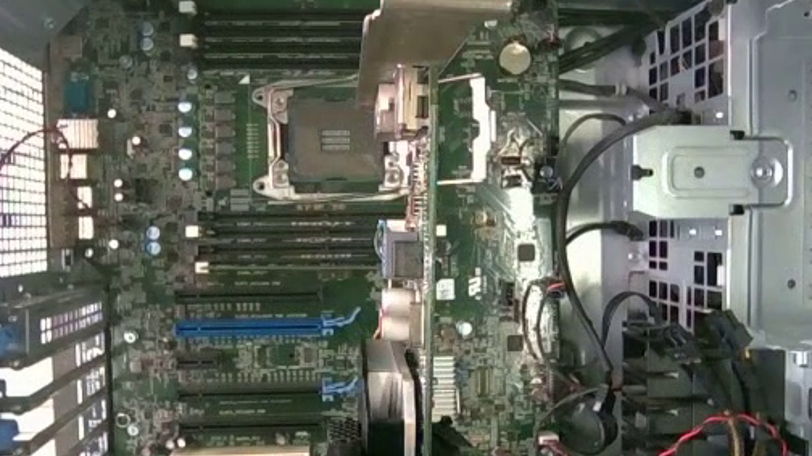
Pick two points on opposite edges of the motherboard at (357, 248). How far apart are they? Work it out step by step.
Real size ≈ 28.9 cm
Edges: (88, 257), (550, 242)
Apparent size = √((550 − 88)² + (257 − 242)²) = 462 px
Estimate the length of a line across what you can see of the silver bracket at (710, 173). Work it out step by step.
Real size ≈ 4.8 cm
Edges: (710, 126), (710, 218)
Apparent size = 218 − 126 = 92 px
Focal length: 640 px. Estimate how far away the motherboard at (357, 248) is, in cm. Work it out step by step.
Depth = focal length × real size ÷ apparent size = 640 × 28.9 ÷ 462 = 40.0 cm
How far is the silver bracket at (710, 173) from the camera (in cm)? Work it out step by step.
Depth = focal length × real size ÷ apparent size = 640 × 4.8 ÷ 92 = 33.4 cm
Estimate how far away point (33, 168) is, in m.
0.339
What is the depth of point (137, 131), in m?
0.390
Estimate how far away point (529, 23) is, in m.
0.401
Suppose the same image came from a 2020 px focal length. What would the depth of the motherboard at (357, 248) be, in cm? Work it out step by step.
Depth = focal length × real size ÷ apparent size = 2020 × 28.9 ÷ 462 = 126.4 cm
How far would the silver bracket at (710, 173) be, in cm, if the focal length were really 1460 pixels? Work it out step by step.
Depth = focal length × real size ÷ apparent size = 1460 × 4.8 ÷ 92 = 76.2 cm
